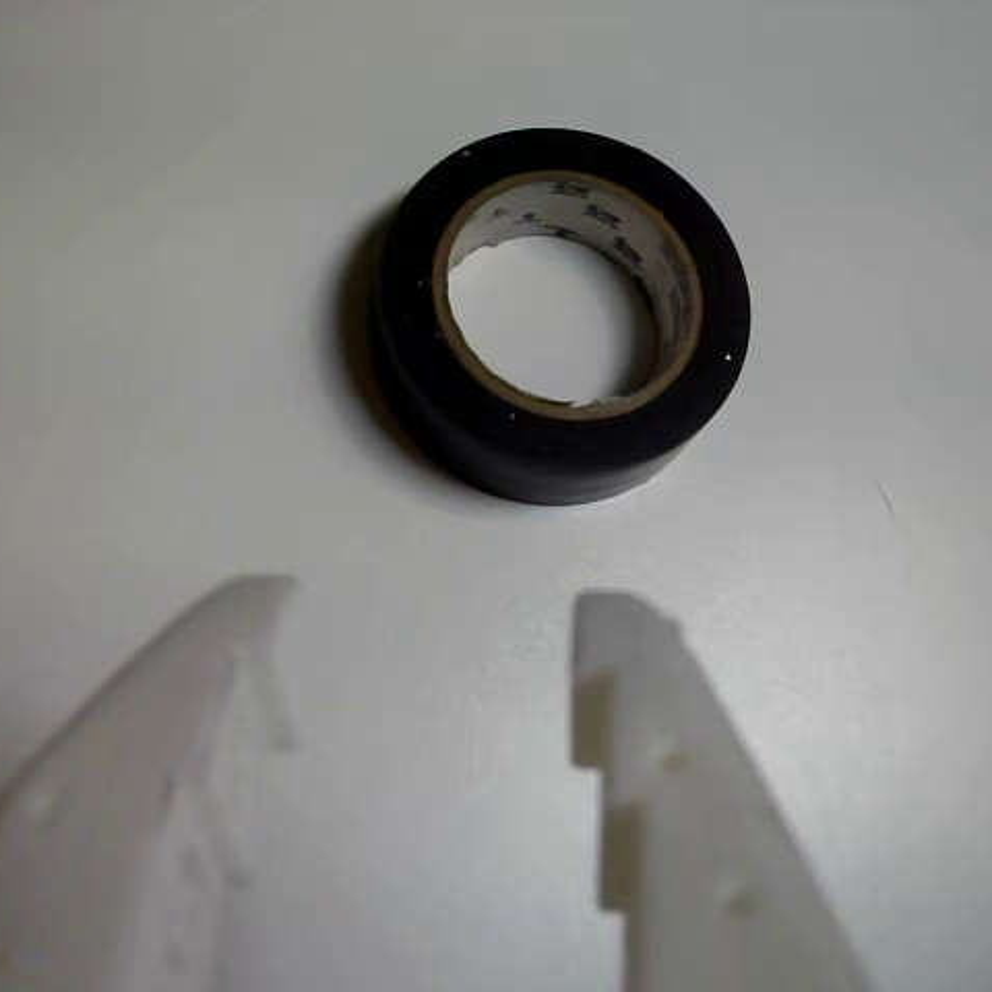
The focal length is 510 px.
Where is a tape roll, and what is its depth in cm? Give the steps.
Position in the image: (550, 445)
Opposite edges: (375, 281), (746, 356)
Size in pixels = sqrt((746 - 375)^2 + (356 - 281)^2) = 379 px
Physical size: about 9.3 cm
Distance = focal length * physical size / size in pixels = 510 * 9.3 / 379 = 12.5 cm
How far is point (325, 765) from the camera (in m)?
0.12
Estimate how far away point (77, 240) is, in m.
0.14
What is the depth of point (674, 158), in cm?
15.6
